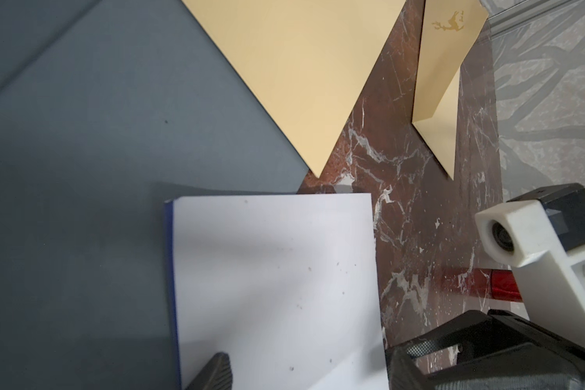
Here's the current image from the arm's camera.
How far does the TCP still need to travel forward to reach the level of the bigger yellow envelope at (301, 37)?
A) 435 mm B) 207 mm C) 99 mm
C
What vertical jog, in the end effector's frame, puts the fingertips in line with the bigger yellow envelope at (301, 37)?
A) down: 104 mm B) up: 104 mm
B
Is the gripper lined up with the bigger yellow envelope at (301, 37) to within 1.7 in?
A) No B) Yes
A
